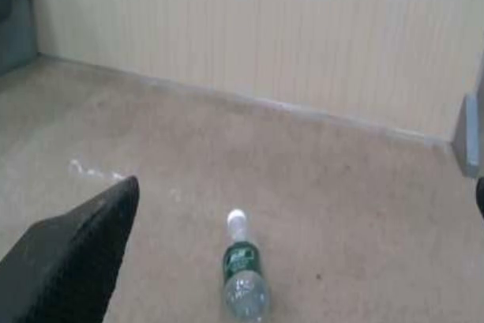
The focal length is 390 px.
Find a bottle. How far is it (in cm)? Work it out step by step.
Location: (245, 286)
Opposite edges: (224, 274), (260, 265)
Size in pixels = sqrt((260 - 224)^2 + (274 - 265)^2) = 37 px
Physical size ≈ 4.8 cm
Distance = focal length * physical size / size in pixels = 390 * 4.8 / 37 = 50.6 cm
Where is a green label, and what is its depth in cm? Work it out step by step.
Location: (242, 257)
Opposite edges: (223, 263), (259, 256)
Size in pixels = sqrt((259 - 223)^2 + (263 - 256)^2) = 37 px
Physical size ≈ 4.9 cm
Distance = focal length * physical size / size in pixels = 390 * 4.9 / 37 = 51.6 cm
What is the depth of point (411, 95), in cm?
104.2
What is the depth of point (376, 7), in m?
0.971
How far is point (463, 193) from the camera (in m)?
0.865
